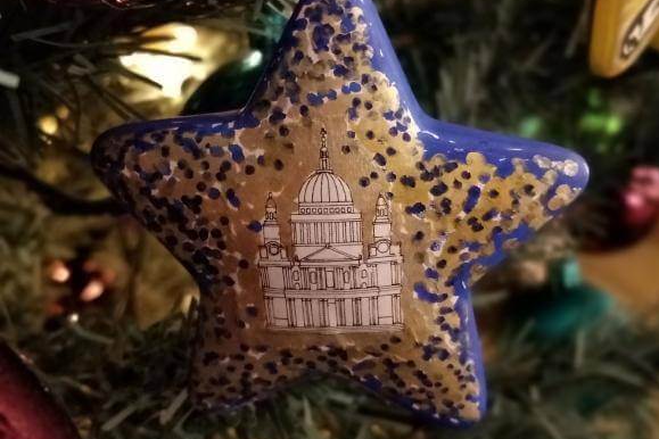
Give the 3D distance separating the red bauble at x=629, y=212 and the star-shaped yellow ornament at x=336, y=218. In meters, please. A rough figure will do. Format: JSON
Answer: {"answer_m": 0.24}
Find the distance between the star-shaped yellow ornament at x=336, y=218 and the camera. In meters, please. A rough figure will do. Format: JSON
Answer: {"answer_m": 0.27}
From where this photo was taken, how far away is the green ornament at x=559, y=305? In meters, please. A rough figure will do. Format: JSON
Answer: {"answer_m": 0.46}
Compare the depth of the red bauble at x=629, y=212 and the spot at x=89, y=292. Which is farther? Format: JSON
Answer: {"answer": "red bauble at x=629, y=212"}
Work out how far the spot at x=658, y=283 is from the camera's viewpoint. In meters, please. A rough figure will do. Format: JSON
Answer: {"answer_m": 0.66}
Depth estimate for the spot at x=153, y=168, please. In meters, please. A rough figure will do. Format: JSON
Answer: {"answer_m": 0.27}
